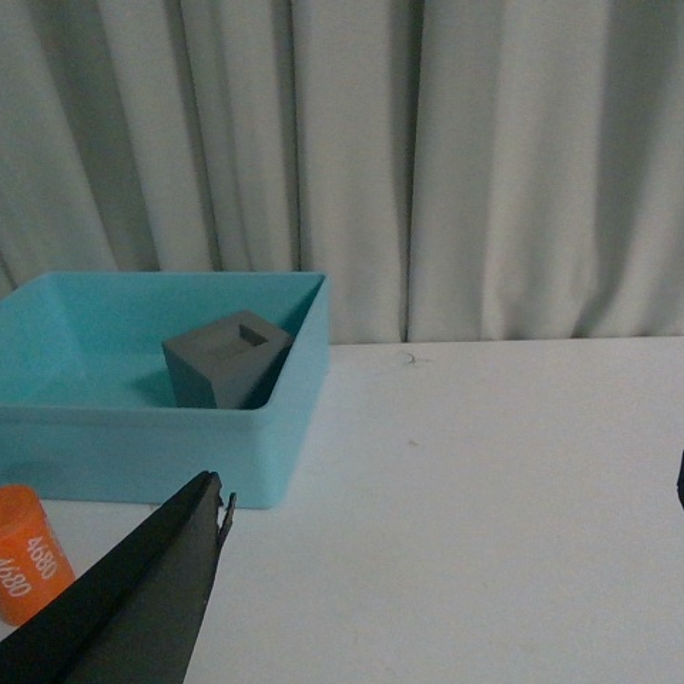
If a scanner swept across the photo starting from its left edge, which would it reach first, the orange cylinder at [4, 537] or the recessed cube at [227, 362]?
[A] the recessed cube
[B] the orange cylinder
[B] the orange cylinder
In normalised coordinates running from -1 at the right edge to +1 at the left edge, is the orange cylinder at [4, 537]'s horizontal coordinate negative or positive?
[A] positive
[B] negative
[A] positive
If the picture loses rows of pixels from its bottom, does the orange cylinder at [4, 537] outlast the recessed cube at [227, 362]?
[A] yes
[B] no
[B] no
In a depth map where nearer surfaces are rendered brighter, which of the recessed cube at [227, 362] or the orange cylinder at [4, 537] would appear brighter?
[A] the orange cylinder
[B] the recessed cube
[A] the orange cylinder
To line up the gripper with the recessed cube at [227, 362], which way, left or right, should the recessed cube at [227, 362] be moved in the camera's view?
[A] left
[B] right
[B] right
